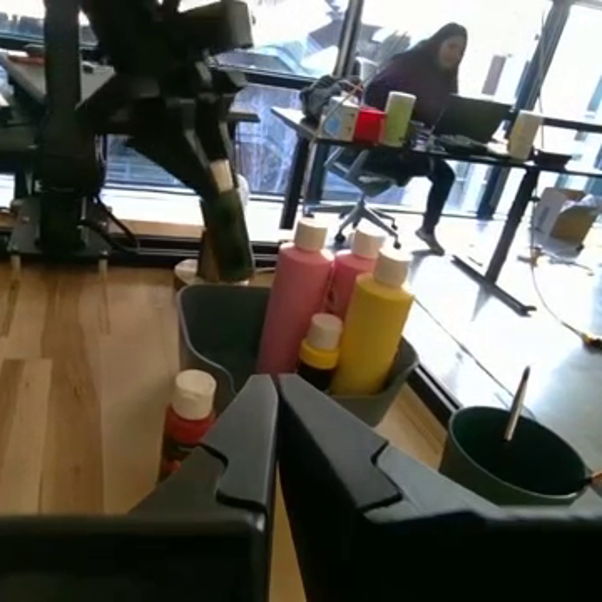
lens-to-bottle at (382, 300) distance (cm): 43.1
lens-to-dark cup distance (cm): 35.7
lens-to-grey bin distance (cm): 54.5
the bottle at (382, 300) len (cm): 12.7
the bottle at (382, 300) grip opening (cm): 4.6
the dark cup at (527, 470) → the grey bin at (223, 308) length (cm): 29.7
